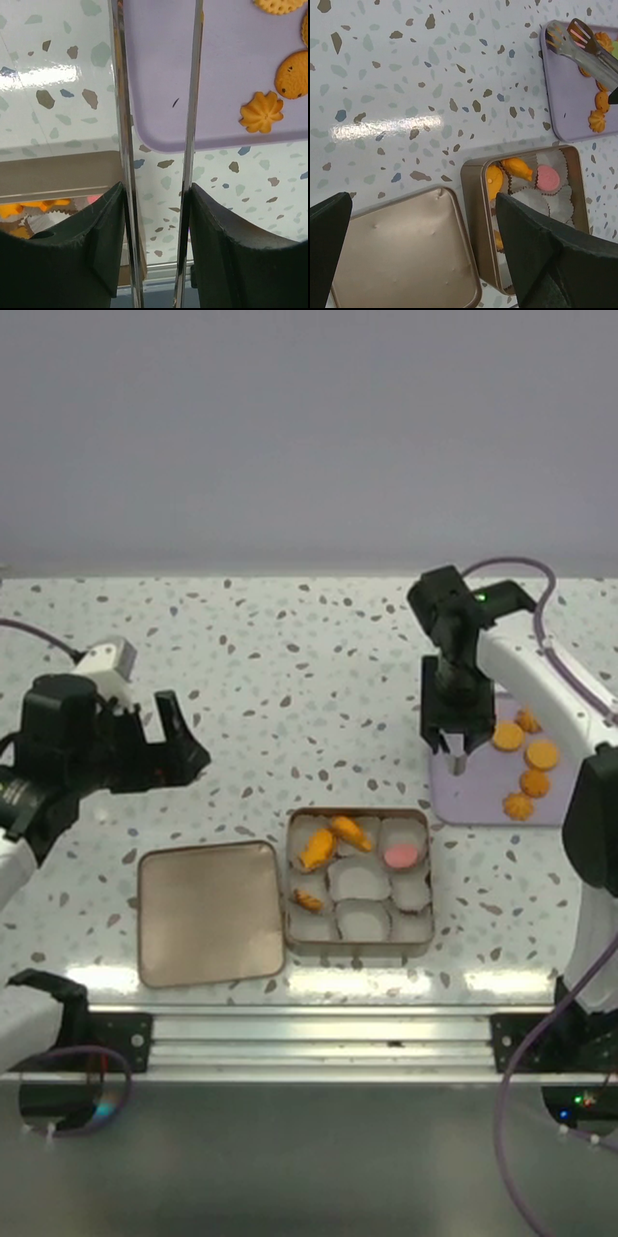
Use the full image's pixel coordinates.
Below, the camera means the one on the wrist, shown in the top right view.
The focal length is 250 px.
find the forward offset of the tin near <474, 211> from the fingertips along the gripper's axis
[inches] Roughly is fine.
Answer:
4 in
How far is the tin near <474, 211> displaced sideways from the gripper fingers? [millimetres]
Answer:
61 mm right
